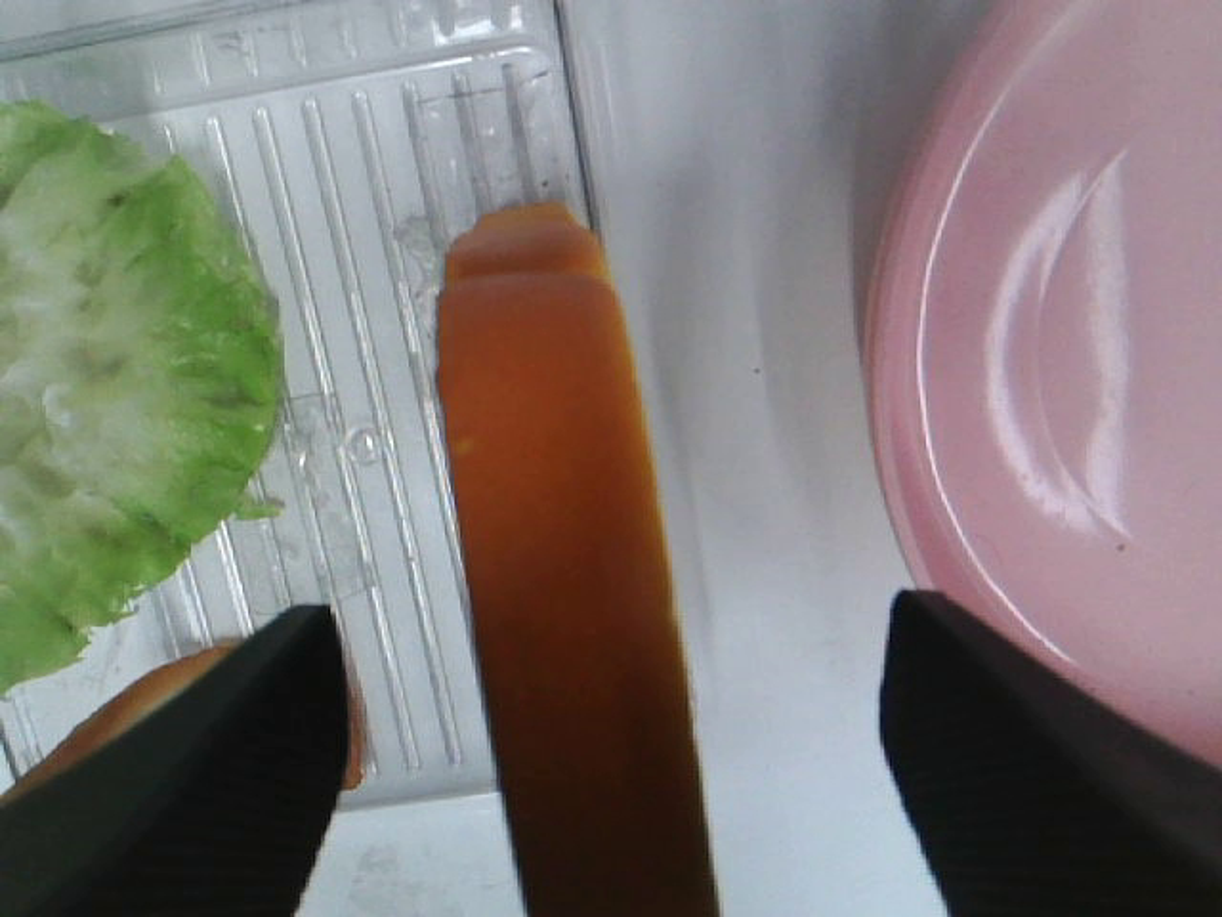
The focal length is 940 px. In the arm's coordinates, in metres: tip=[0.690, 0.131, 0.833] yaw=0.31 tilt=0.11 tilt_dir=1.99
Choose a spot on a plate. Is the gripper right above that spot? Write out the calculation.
Plate: at (1045, 329)
Going straight down, the gripper lands at: (606, 664)
Gap right in the image ≈ 0.095 m
Gap up in the image ≈ 0.030 m
Image right, in the arm's axes = (cos(yaw), sin(yaw)) = (cos(0.31), sin(0.31)) = (0.952, 0.305)
Image up, in the arm's axes = (-sin(yaw), cos(yaw)) = (-0.305, 0.952)
Move = gap right * image right + gap up * image up = 0.095 * (0.952, 0.305) + 0.030 * (-0.305, 0.952) = (0.081, 0.058) m
Target = tip + move = (0.690, 0.131) + (0.081, 0.058) = (0.771, 0.189) m
Distance to move = sqrt(0.081^2 + 0.058^2) = 0.100 m
Lined up (within 0.02 m)? 0.100 >= 0.02, so no
